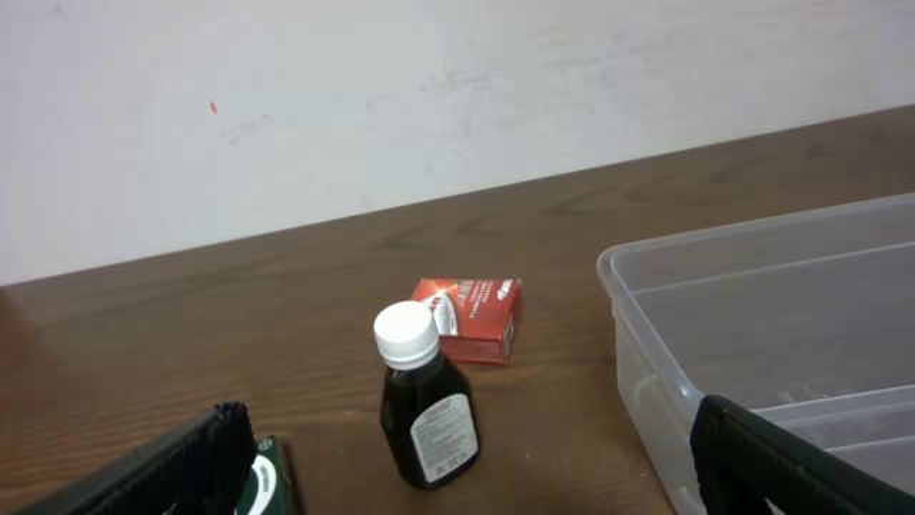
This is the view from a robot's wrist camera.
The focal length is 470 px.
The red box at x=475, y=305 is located 0.256 metres from the end effector's fingertips.
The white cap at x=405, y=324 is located 0.129 metres from the end effector's fingertips.
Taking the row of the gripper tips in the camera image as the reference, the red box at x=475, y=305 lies above it.
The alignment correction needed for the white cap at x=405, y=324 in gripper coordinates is 0.026 metres left and 0.053 metres down.
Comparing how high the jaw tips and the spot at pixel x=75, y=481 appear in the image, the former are higher.
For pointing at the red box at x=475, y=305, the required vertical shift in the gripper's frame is down.
